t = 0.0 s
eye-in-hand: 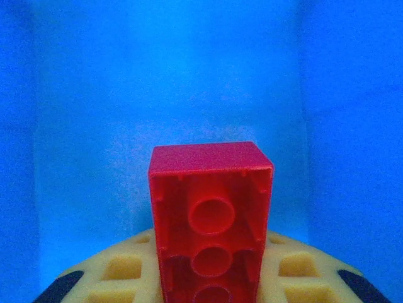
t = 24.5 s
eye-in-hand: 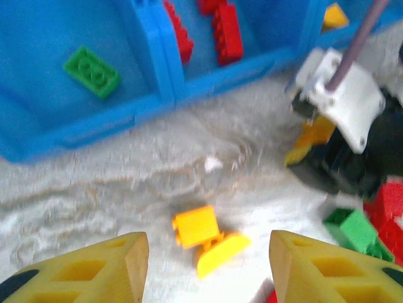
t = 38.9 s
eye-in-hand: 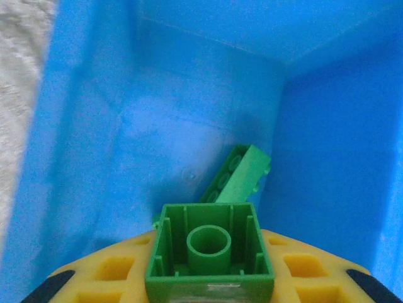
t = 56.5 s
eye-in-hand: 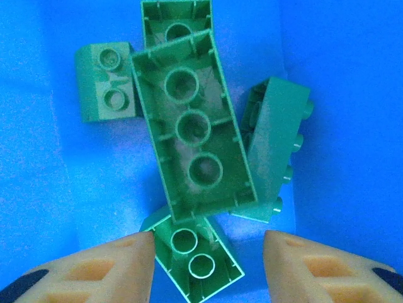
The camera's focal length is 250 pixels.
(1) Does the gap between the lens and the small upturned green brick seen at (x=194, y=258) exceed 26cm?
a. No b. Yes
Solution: a
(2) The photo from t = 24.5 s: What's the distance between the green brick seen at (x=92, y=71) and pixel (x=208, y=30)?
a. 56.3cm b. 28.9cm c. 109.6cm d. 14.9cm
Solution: d
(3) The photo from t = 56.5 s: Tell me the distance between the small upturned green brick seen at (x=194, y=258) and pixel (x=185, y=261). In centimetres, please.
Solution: 0.5cm
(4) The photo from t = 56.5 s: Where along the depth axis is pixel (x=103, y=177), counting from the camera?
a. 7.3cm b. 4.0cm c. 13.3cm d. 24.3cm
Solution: c
